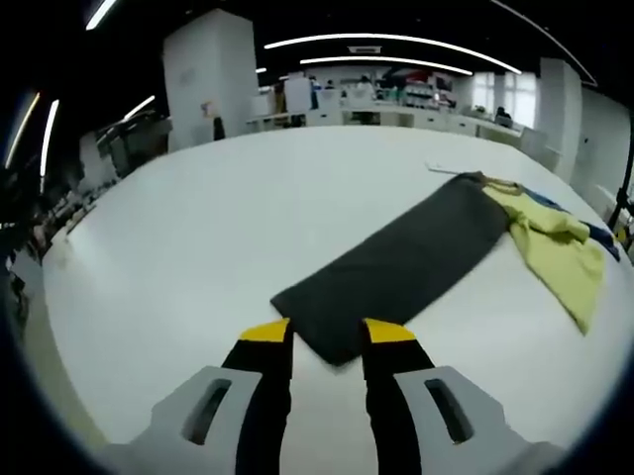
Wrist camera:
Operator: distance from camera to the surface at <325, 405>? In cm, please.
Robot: Depth: 10.3 cm.
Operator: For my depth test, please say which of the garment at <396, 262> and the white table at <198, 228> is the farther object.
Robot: The white table, by depth.
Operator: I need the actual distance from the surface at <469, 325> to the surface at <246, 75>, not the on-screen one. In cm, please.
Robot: ~333.9 cm
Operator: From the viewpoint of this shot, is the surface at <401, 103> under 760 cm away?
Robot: Yes.
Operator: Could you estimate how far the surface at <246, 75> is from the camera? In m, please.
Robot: About 2.211 m.
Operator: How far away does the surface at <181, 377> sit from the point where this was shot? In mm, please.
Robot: The camera is 110 mm from the surface at <181, 377>.
